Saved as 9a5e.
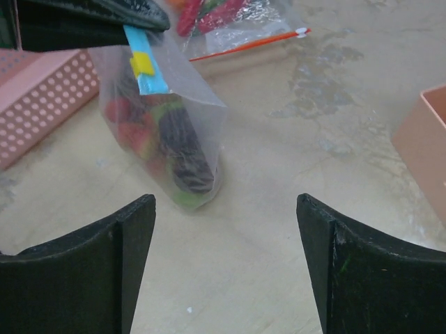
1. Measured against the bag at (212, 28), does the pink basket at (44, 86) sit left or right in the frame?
left
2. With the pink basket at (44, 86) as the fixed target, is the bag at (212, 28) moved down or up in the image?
down
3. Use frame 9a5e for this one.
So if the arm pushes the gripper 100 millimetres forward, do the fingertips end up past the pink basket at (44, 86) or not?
no
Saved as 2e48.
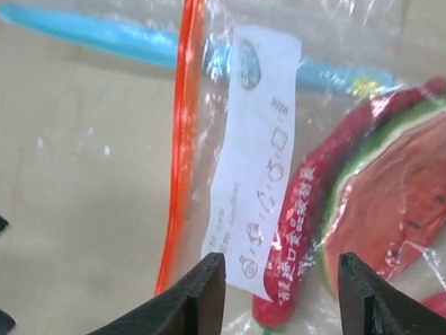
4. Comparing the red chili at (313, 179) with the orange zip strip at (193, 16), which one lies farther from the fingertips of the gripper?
the orange zip strip
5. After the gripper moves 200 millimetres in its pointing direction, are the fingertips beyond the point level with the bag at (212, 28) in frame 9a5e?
no
